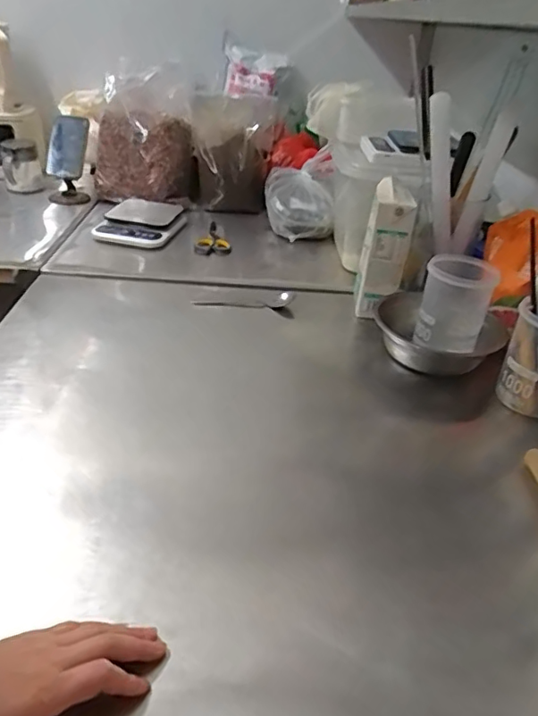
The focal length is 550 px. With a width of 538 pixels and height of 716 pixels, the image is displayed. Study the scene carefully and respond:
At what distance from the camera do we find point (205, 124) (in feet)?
4.113

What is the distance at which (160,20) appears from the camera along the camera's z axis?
1.347 metres

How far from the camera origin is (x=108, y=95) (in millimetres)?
1246

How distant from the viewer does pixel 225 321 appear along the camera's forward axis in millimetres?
1186

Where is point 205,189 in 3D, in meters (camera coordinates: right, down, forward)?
(-0.151, -0.404, 1.311)

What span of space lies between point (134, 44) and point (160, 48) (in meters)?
0.084

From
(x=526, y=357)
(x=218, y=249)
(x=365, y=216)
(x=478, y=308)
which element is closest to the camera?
(x=526, y=357)

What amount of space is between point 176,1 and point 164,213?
1.947 ft

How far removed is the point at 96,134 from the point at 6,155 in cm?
21.1

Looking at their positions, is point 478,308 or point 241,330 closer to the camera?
point 478,308

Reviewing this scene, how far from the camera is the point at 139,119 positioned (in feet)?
4.136

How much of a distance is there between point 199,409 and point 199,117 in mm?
679

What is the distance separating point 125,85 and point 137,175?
0.206 metres

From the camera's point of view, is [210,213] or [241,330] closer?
[241,330]

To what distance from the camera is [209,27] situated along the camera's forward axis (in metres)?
1.378

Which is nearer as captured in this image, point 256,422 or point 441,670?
point 441,670

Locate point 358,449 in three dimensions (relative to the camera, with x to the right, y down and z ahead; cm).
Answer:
(17.8, 18.2, 108.4)

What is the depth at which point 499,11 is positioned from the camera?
442mm

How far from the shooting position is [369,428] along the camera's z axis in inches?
40.59

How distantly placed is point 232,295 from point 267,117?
0.489 meters

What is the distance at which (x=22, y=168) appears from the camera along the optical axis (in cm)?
131.7

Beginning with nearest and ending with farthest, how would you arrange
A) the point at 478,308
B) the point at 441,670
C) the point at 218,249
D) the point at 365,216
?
the point at 441,670 < the point at 478,308 < the point at 365,216 < the point at 218,249

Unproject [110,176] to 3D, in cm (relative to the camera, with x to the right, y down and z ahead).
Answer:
(-36.5, -41.9, 125.8)
